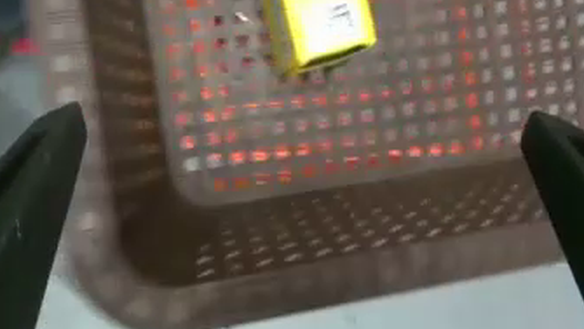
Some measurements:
Q1. If you stretched a string from the spot at (398, 91) straight to the spot at (176, 296), how long would it be?
A: 0.152 meters B: 0.075 meters
A1. A

Q2. Using depth, how far is the spot at (438, 72) from the spot at (276, 37)?
A: 0.189 meters B: 0.086 meters
A2. B

Q3. How far into the scene is the spot at (176, 296), counting from the camera?
A: 0.044 meters B: 0.020 meters C: 0.209 meters D: 0.096 meters
A3. C

Q4. Quick check: how far is the spot at (290, 176) from the spot at (366, 281)?
A: 0.168 meters B: 0.081 meters C: 0.117 meters
A4. B

Q5. Where along the depth axis is the spot at (366, 281), counting from the camera?
A: 0.221 meters B: 0.049 meters C: 0.023 meters D: 0.104 meters
A5. A

Q6. ok so the spot at (290, 176) and the spot at (302, 277), which one is further away from the camera in this shot
A: the spot at (290, 176) B: the spot at (302, 277)
A6. A

Q7. how far away is the spot at (438, 72) from the camera in this shot
A: 0.078 meters B: 0.568 meters C: 0.151 meters D: 0.293 meters
A7. D

